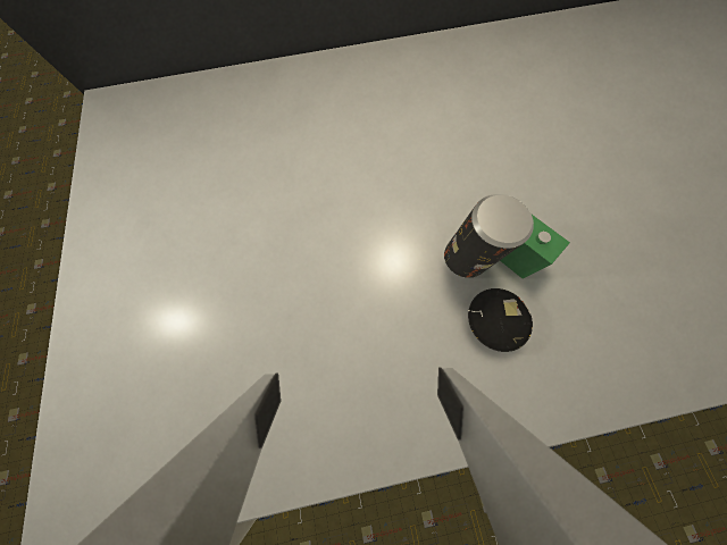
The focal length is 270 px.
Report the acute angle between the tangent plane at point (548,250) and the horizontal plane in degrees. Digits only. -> 1
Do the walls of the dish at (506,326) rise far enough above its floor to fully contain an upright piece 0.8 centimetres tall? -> Yes
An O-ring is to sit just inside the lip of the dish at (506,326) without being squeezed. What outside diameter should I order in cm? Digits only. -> 8.3
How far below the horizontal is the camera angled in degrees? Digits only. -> 73
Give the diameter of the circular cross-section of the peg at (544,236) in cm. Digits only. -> 1.5
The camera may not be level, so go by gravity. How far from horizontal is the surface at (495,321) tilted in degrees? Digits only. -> 0
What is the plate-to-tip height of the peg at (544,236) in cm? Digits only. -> 0.7
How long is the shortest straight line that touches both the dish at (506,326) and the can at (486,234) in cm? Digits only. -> 2.4
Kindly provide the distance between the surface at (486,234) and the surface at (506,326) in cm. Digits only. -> 15.9
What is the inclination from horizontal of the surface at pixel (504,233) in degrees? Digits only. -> 0
